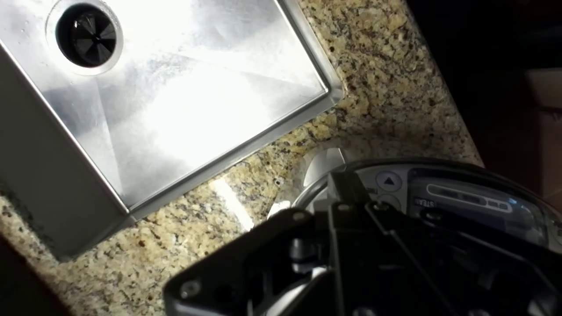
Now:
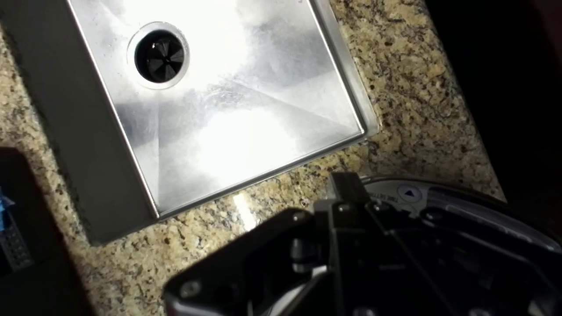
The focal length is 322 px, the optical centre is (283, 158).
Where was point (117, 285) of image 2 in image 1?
[99, 295]
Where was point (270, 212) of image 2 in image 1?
[245, 197]
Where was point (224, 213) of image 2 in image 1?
[196, 206]
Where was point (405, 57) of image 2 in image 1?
[364, 11]
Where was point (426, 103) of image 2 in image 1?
[390, 59]
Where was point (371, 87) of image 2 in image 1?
[331, 49]
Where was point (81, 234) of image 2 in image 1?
[45, 253]
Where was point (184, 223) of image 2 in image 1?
[156, 223]
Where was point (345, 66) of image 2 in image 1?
[299, 21]
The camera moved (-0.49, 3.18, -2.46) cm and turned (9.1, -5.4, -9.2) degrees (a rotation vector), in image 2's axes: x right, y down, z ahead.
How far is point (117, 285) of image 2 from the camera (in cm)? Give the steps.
Same point in image 1: (99, 295)
Lens distortion: small
Corrected for the turn = (99, 295) rotated by (-9.1, 5.4, 9.2) degrees = (102, 320)
Parallax in y = 320 − 285 = 35 px
Pixels from centre = 320 − 158 = 162 px
Depth = (focal length × move down − pixels from centre × move ahead) ÷ parallax = (322 × 3.18 − 162 × (-2.46)) ÷ 35 = (1023.96 − (-398.52)) ÷ 35 = 1422.48 ÷ 35 = 40.6 cm
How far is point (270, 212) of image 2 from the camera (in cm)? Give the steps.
Same point in image 1: (245, 197)
Lens distortion: small
Corrected for the turn = (245, 197) rotated by (-9.1, 5.4, 9.2) degrees = (265, 245)
Parallax in y = 245 − 212 = 33 px
Pixels from centre = 245 − 158 = 87 px
Depth = (focal length × move down − pixels from centre × move ahead) ÷ parallax = (322 × 3.18 − 87 × (-2.46)) ÷ 33 = (1023.96 − (-214.02)) ÷ 33 = 1237.98 ÷ 33 = 37.5 cm
